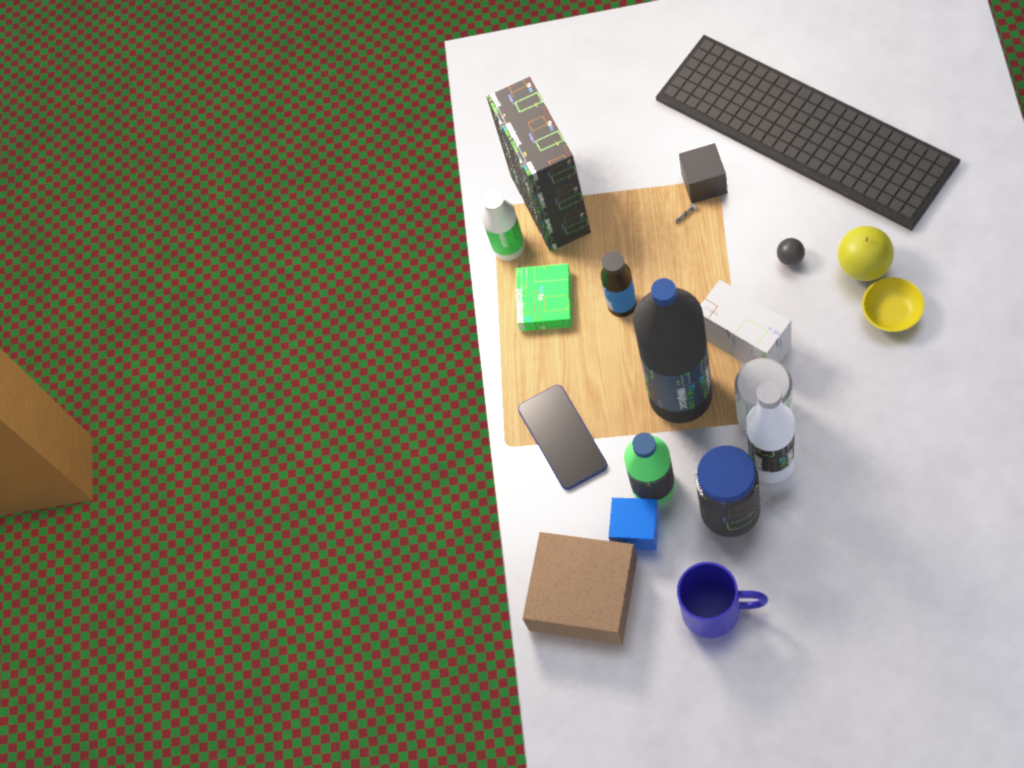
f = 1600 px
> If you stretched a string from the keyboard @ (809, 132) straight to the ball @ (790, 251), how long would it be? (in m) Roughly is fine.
0.2 m
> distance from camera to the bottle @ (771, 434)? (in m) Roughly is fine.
2.0 m
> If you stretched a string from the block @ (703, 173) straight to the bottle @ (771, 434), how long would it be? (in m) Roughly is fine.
0.5 m
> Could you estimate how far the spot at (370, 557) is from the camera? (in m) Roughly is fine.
3.0 m
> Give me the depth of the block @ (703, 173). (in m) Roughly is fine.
2.3 m
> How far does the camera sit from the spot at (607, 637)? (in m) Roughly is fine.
2.0 m
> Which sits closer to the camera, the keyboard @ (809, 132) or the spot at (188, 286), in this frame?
the keyboard @ (809, 132)
